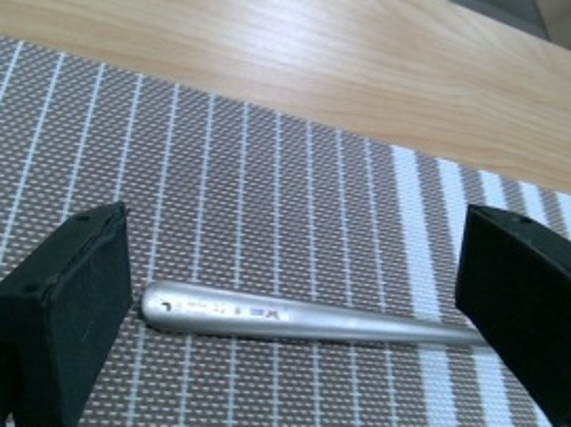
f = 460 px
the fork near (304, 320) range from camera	13.6 cm
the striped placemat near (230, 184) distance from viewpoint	15.6 cm
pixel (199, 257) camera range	14.0 cm
